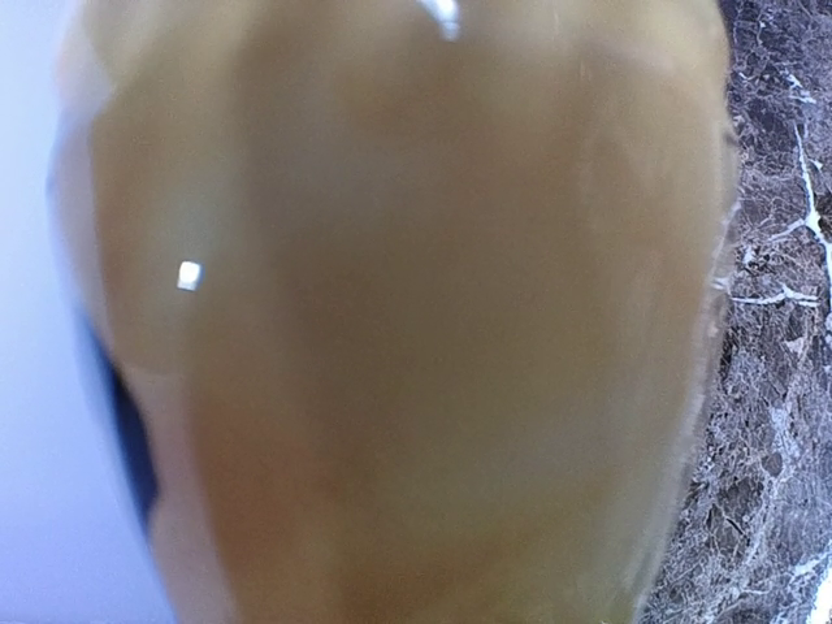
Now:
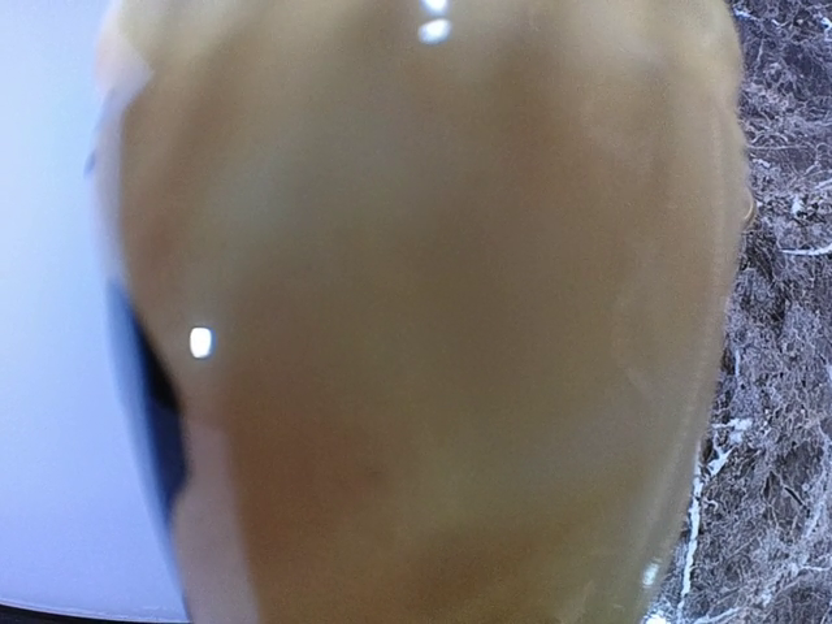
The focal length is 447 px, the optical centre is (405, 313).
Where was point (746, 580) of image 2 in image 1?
[690, 602]
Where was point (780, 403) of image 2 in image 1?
[724, 441]
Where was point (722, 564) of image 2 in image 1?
[666, 588]
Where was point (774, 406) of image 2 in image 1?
[717, 443]
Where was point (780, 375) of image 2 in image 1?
[725, 415]
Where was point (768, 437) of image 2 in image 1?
[712, 472]
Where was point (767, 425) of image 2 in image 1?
[711, 461]
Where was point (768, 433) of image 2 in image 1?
[712, 468]
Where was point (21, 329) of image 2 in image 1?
out of view
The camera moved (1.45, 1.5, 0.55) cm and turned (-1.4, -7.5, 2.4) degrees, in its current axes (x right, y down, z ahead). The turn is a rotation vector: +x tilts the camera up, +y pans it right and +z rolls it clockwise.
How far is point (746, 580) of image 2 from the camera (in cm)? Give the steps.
In image 1: (690, 602)
Lens distortion: too large to triangulate
Depth ~ 18.6 cm
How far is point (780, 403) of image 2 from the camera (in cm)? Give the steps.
In image 1: (724, 441)
Lens distortion: too large to triangulate
Depth ~ 21.0 cm
